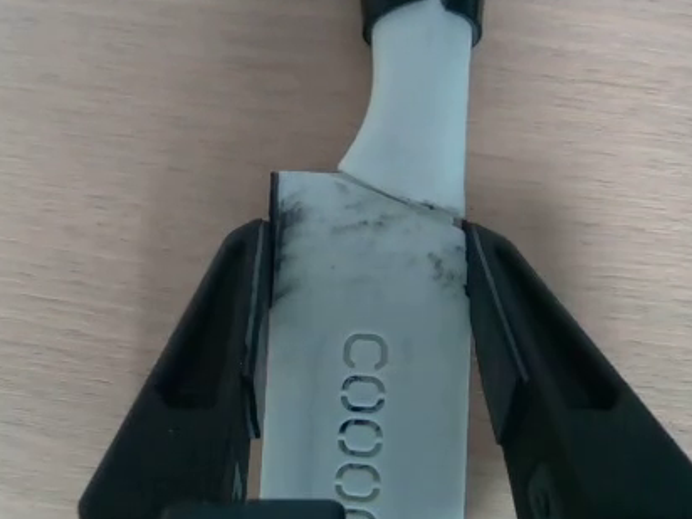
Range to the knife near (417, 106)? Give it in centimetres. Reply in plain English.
The estimated depth of the knife near (417, 106) from the camera is 12.8 centimetres.
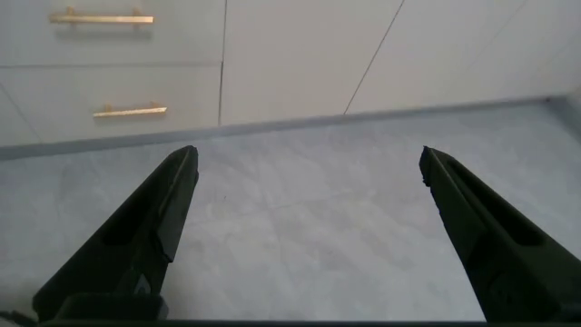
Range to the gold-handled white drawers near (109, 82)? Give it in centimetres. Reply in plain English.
The estimated depth of the gold-handled white drawers near (109, 82) from the camera is 59.5 centimetres.
